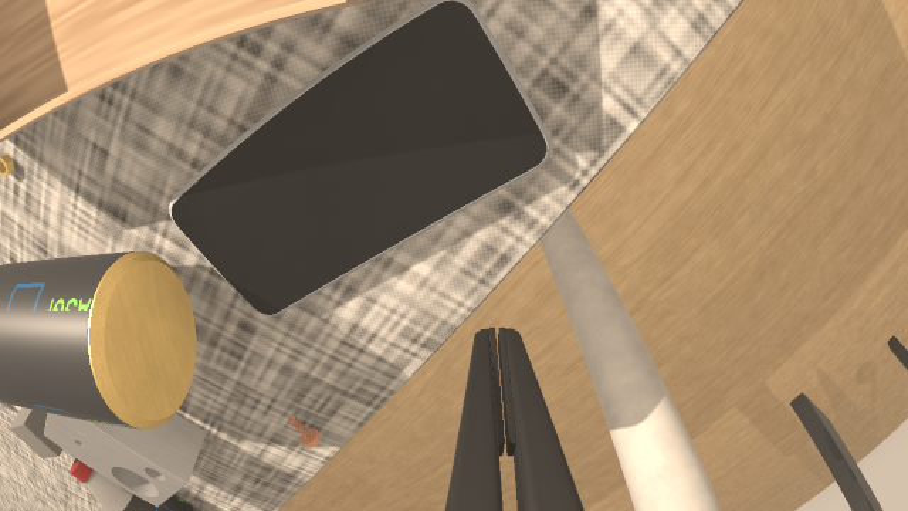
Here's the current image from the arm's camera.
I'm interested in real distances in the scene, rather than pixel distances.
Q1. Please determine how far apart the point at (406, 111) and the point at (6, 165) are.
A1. 202 millimetres

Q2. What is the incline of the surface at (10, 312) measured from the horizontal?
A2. 55°

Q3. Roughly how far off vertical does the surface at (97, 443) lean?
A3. 90°

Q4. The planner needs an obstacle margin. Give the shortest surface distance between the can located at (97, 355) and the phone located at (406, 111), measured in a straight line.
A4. 16 millimetres

